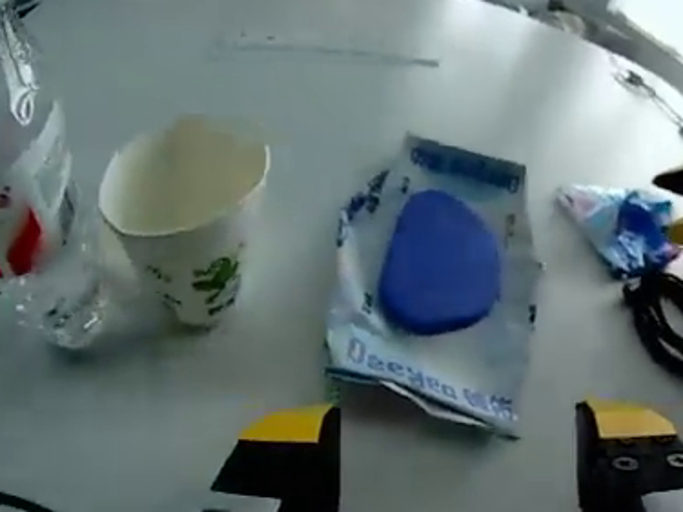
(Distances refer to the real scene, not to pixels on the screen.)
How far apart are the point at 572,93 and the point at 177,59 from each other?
609mm

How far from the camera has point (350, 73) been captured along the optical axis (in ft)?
1.27

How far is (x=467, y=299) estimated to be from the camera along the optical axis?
0.21 metres

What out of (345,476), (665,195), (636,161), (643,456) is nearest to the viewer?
(643,456)

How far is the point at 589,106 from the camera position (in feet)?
1.70

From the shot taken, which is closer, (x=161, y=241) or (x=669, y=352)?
(x=161, y=241)

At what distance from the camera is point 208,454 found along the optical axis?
148 mm

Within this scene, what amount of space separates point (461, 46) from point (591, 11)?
2443 millimetres

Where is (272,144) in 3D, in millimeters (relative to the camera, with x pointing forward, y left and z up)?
(285, 56, 83)

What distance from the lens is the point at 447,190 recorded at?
0.894 feet

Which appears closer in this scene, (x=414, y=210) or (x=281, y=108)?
(x=414, y=210)

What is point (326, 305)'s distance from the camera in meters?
0.21

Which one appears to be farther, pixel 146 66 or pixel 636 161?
pixel 636 161

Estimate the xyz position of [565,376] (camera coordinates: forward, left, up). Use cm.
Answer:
(19.5, -13.0, -7.5)

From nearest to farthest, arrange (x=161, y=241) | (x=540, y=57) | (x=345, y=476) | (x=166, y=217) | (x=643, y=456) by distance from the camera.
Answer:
(x=643, y=456) < (x=161, y=241) < (x=345, y=476) < (x=166, y=217) < (x=540, y=57)

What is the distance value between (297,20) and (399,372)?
498mm

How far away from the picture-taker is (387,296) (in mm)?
206

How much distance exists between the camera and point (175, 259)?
13.4cm

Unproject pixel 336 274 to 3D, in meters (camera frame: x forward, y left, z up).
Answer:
(0.207, 0.003, -0.010)

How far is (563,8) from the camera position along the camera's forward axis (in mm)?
1695

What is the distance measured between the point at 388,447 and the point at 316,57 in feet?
1.30

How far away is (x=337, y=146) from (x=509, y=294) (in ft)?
0.56

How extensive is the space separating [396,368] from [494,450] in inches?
2.63
